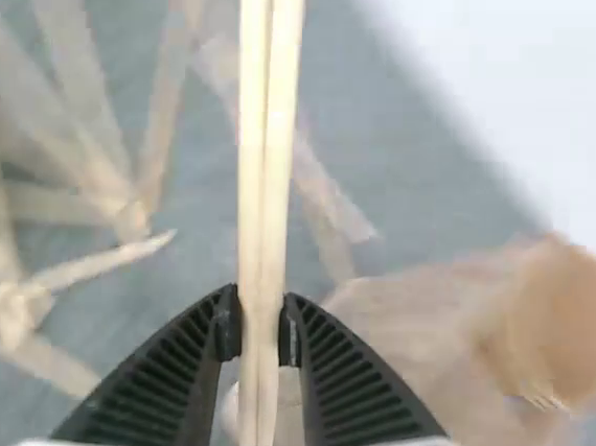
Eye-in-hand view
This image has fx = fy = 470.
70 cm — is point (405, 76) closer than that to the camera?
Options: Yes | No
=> Yes
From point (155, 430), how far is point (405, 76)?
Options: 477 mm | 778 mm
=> 477 mm
